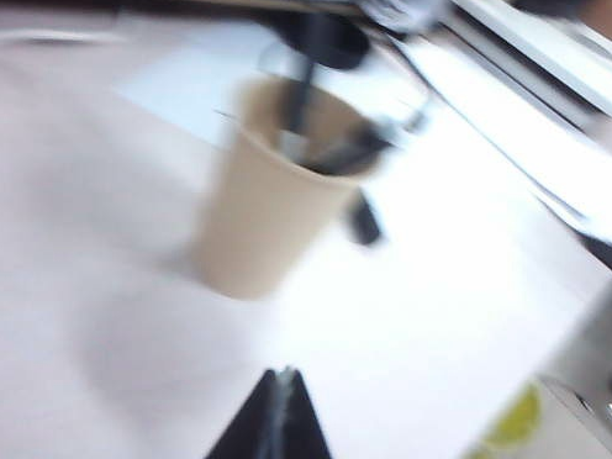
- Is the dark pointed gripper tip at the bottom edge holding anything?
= Nothing that can be seen
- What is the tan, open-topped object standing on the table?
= It looks like a tan cup with some dark objects in it.
- is it lined up with the cup at pixel <267, 200> within 0.9 inches or not
True or false?
= false
- Forward gap along the tool axis between gripper tips and the cup at pixel <267, 200>? In inches, please. Digits only.
= 5.1
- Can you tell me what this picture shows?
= A blurry view of a pale tabletop with a tan cup containing dark items, a thin dark cable nearby, and a dark pointed gripper tip at the bottom edge.
